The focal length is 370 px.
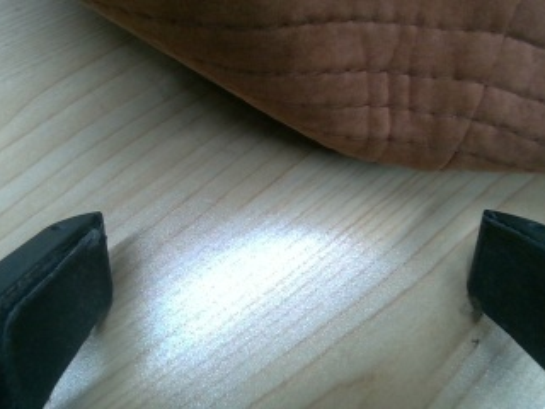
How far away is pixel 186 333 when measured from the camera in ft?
0.337

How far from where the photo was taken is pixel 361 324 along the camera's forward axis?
0.349ft

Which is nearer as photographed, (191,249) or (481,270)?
(481,270)

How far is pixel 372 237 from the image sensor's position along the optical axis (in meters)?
0.117

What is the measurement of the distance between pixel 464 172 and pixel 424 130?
35 mm

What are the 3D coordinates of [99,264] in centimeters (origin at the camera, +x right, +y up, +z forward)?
(-4.0, -1.4, 8.3)

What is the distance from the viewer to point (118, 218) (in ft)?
0.376

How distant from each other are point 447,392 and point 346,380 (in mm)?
27

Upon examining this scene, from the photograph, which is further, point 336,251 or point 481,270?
point 336,251

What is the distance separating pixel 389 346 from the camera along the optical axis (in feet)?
0.342

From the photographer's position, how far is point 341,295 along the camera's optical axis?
10.9 centimetres

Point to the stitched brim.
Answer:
(401, 84)

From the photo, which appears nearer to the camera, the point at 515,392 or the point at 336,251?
the point at 515,392

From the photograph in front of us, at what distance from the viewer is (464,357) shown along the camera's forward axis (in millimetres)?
104

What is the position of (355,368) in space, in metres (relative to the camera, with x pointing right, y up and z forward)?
(0.022, -0.045, 0.102)

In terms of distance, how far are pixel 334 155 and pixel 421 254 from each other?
4.2 centimetres

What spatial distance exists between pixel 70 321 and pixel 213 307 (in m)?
0.043

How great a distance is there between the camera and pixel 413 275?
0.113 metres
